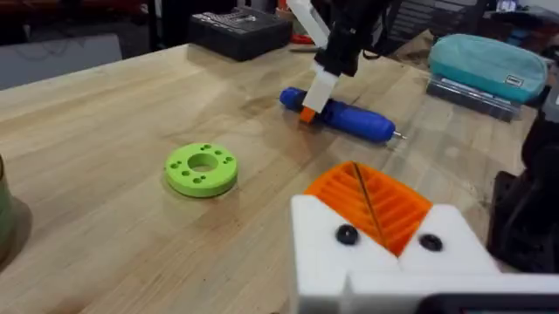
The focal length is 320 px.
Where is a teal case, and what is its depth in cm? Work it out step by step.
Location: (487, 64)
Edge pixels: (480, 89), (497, 41)
Size in pixels = √((497 - 480)² + (89 - 41)²) = 51 px
Real size ≈ 11.4 cm
Depth = focal length · real size / size in pixels = 320 · 11.4 / 51 = 71.5 cm
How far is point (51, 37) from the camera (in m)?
1.319
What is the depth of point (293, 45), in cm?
86.7
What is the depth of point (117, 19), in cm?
313.3
